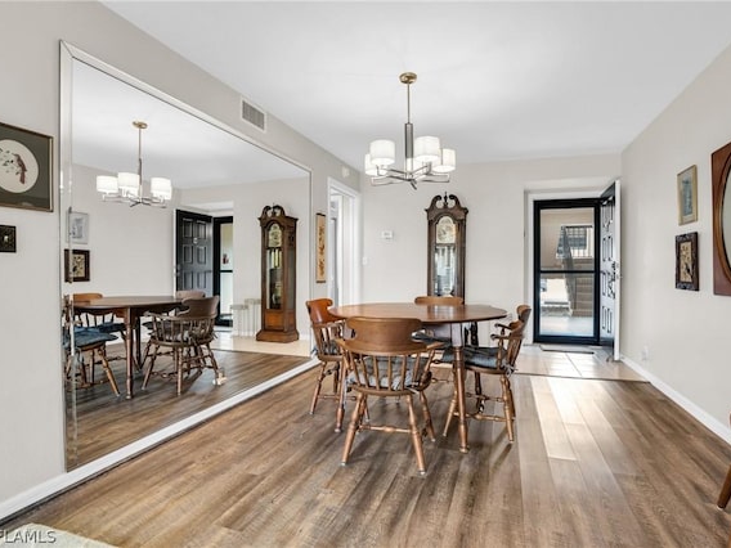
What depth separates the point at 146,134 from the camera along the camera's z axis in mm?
2627

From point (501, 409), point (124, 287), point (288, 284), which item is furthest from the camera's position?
point (288, 284)

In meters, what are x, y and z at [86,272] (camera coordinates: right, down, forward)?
(-1.55, -0.01, 2.21)

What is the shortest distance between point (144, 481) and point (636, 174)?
203 inches

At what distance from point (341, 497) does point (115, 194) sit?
217cm

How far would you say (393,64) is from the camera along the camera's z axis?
274cm

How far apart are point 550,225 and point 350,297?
3.17 m

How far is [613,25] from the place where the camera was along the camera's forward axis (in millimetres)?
2293

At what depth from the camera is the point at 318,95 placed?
327 centimetres

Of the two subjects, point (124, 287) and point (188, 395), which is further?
point (188, 395)

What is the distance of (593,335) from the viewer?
5.58 meters

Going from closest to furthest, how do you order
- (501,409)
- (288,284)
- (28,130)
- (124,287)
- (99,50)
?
1. (28,130)
2. (99,50)
3. (124,287)
4. (501,409)
5. (288,284)

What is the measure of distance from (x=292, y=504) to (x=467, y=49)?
2845 mm

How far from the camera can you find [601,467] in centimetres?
210

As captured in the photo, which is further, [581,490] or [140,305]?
[140,305]

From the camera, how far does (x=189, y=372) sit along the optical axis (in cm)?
322

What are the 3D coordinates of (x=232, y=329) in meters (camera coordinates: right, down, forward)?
(-1.29, 0.55, 3.83)

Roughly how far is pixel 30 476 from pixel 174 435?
0.82 meters

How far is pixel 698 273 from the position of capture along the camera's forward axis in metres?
2.83

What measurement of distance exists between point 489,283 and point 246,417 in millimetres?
3636

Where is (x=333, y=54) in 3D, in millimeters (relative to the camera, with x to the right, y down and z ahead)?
(-210, -1486, 2635)

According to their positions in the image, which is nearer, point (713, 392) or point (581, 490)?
point (581, 490)

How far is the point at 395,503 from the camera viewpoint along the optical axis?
180cm
